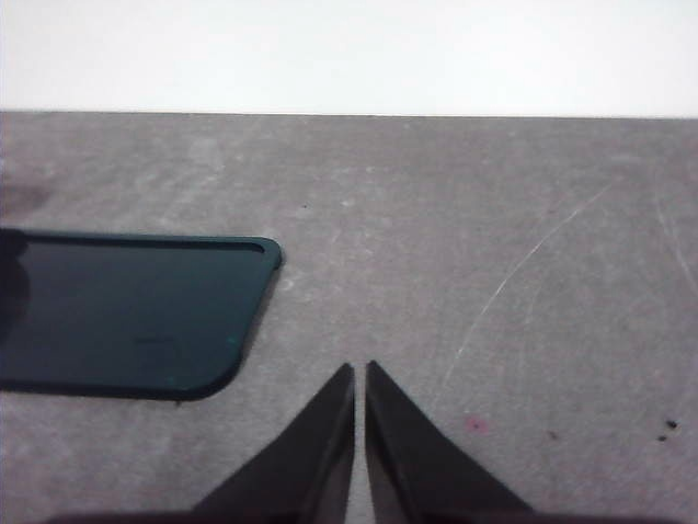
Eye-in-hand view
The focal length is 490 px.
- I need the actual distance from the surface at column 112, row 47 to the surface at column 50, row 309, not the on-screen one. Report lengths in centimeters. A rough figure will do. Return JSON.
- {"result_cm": 48}
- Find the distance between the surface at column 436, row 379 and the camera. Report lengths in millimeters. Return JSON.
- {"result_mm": 276}
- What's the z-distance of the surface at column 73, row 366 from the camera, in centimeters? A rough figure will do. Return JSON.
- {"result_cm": 29}
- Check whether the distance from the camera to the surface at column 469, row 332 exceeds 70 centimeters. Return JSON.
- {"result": false}
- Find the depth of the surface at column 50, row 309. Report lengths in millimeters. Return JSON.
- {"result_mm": 336}
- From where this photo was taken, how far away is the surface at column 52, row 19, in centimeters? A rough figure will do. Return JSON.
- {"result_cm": 66}
